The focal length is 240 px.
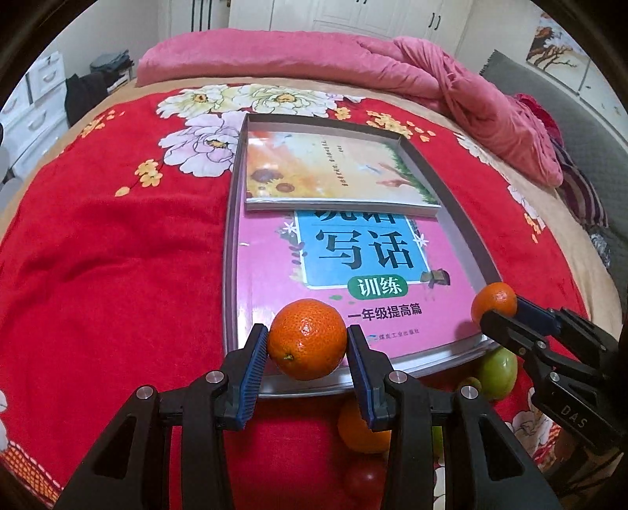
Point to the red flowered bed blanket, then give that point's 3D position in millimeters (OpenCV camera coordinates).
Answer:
[117,255], at (-161, -11, 157)

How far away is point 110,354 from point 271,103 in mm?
397

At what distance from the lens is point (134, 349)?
0.397 ft

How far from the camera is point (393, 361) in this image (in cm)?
14.7

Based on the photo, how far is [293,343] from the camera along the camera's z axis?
99 mm

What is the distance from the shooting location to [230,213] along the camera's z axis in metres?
0.155

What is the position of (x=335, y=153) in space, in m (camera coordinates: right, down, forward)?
(0.030, -0.133, 0.257)

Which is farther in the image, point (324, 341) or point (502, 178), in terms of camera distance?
point (502, 178)

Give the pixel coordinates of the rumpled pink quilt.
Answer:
(314, 59)

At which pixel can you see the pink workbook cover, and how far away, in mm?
(274, 283), 164 mm

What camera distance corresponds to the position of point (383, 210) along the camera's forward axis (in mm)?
222

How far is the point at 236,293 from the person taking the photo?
152 mm

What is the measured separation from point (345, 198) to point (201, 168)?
0.145 metres

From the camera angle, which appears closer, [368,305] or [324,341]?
[324,341]

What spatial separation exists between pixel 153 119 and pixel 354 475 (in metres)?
0.453

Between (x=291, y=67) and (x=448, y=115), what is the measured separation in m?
0.491

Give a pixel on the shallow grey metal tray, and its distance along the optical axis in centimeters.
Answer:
[231,220], 15.8 centimeters

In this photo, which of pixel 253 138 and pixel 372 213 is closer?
pixel 372 213

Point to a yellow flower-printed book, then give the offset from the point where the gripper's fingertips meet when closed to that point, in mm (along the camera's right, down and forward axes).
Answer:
(329,173), offset (21, -132, 101)

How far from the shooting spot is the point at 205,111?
0.905 feet

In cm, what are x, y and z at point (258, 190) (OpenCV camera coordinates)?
(-4.3, -6.6, 19.4)

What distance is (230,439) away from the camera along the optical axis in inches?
4.15
